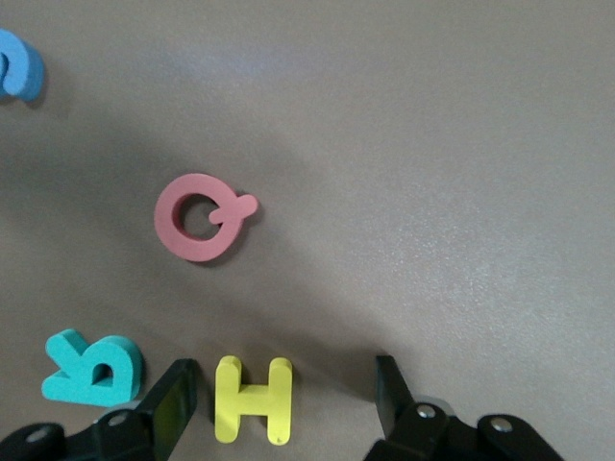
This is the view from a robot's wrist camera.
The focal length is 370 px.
1. Point (470, 306) — depth? Report lengths in centimeters.
14.7 centimeters
2. From point (112, 36), how far is point (538, 412)? Report lengths in centimeters.
22.5 centimeters
3. How far does point (140, 383) lie from the point of view of this shot? Report lengths in centimeters.
14.7 centimeters
4. How far back from the lens is point (165, 203)? Report lengths in centimeters.
13.7 centimeters
5. the depth at point (112, 36)? Report lengths in centimeters.
14.2 centimeters
6. Using depth, how far is point (470, 306) from point (558, 135)? Report lengths in centimeters.
7.6 centimeters
7. I want to know how far point (559, 239) is from the camera. Report lengths in centimeters.
14.7 centimeters
